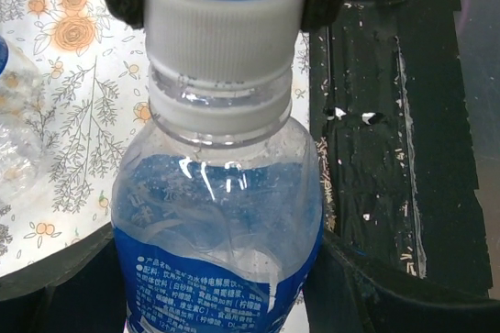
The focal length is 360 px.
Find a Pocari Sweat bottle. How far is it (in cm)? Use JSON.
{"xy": [216, 198], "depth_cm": 9.1}
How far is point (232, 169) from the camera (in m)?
0.090
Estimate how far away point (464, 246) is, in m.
0.292
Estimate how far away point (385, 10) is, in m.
0.353
